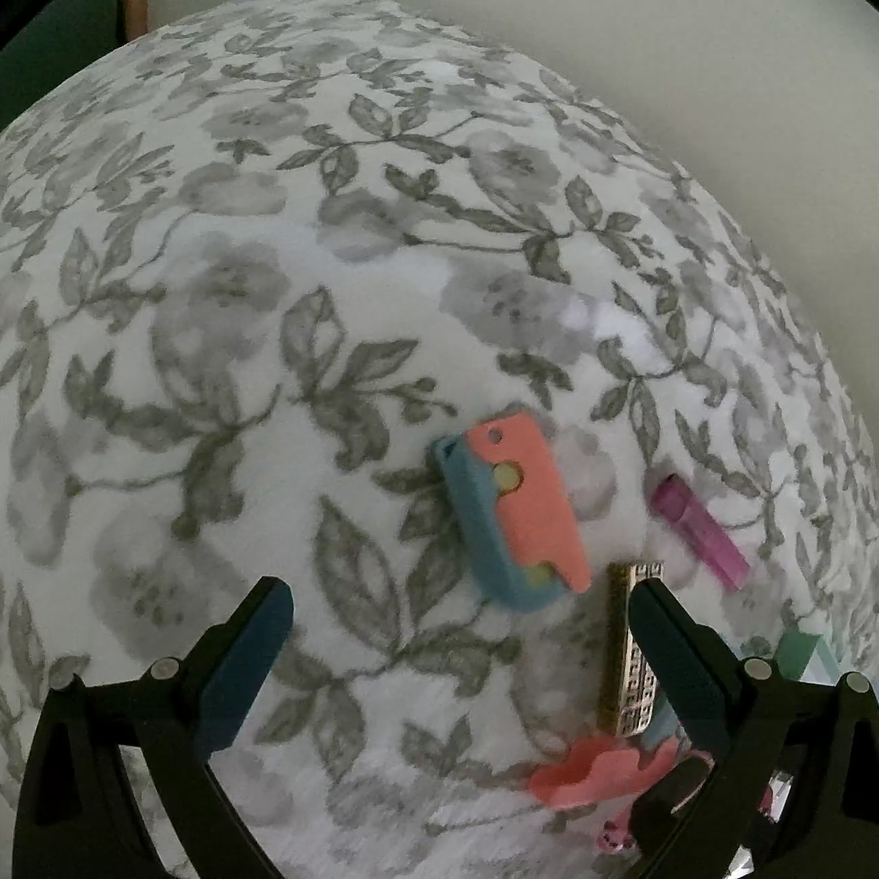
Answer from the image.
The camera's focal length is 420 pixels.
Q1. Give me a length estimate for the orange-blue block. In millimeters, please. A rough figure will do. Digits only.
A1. 68

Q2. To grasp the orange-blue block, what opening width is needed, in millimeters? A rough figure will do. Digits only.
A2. 41

